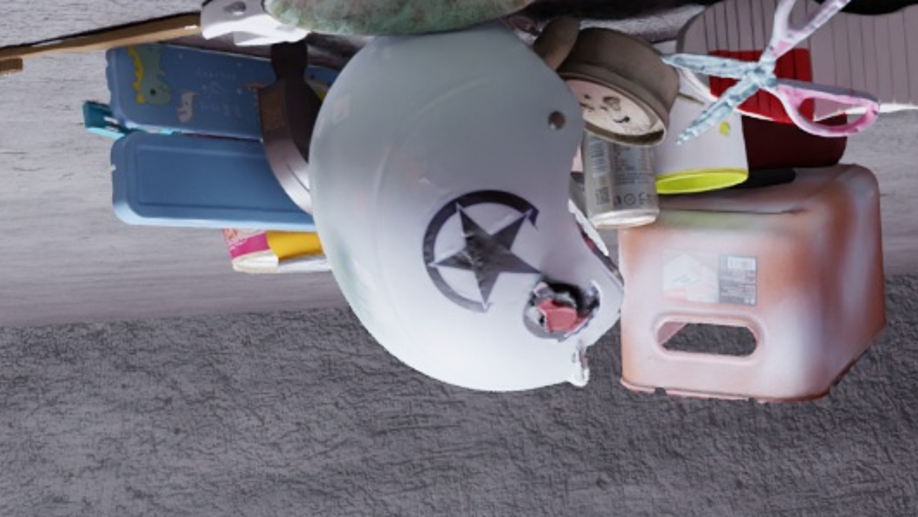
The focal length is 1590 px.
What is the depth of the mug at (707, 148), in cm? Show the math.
Edges: (683, 78), (683, 193)
Actual size ≈ 8.9 cm
Size in pixels = 193 - 78 = 115 px
Distance = focal length * actual size / size in pixels = 1590 * 8.9 / 115 = 123.1 cm
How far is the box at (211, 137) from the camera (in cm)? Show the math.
Edges: (107, 55), (312, 228)
Actual size ≈ 18.7 cm
Size in pixels = sqrt((312 - 107)^2 + (228 - 55)^2) = 268 px
Distance = focal length * actual size / size in pixels = 1590 * 18.7 / 268 = 110.9 cm
